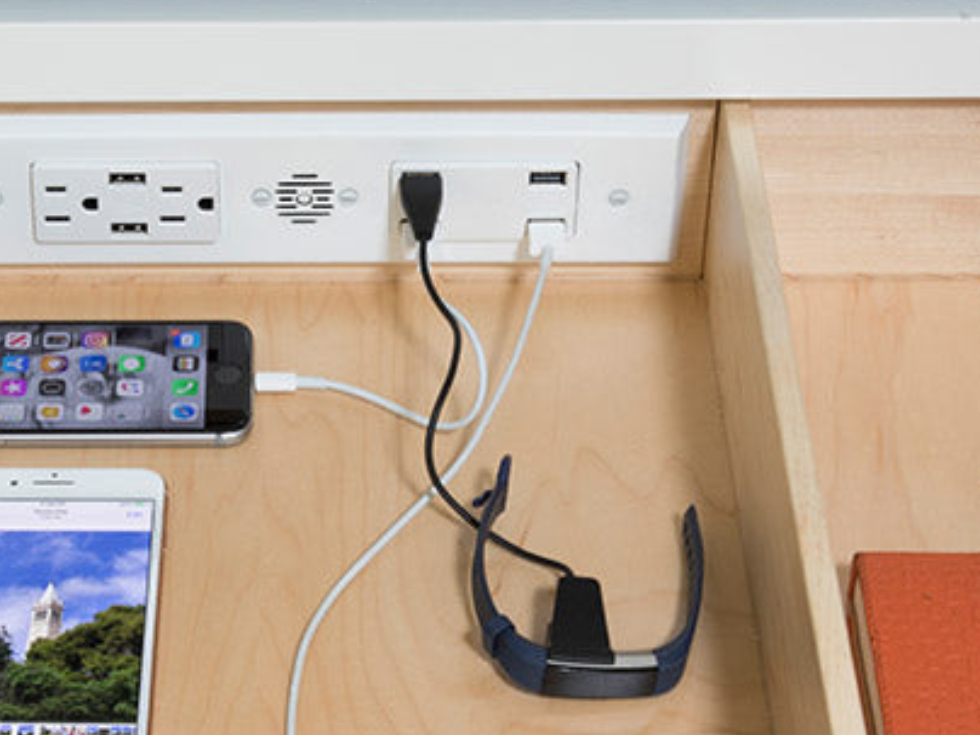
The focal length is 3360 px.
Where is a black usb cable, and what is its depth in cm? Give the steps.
Location: (423, 229)
Edges: (408, 171), (500, 549)
Size in the image = √((500 - 408)² + (549 - 171)²) = 389 px
Real size ≈ 13.7 cm
Depth = focal length · real size / size in the image = 3360 · 13.7 / 389 = 118.3 cm
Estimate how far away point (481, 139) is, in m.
1.184
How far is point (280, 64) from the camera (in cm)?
116.6
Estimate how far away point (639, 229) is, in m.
1.203
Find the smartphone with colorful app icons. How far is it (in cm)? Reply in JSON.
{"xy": [59, 384], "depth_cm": 116.7}
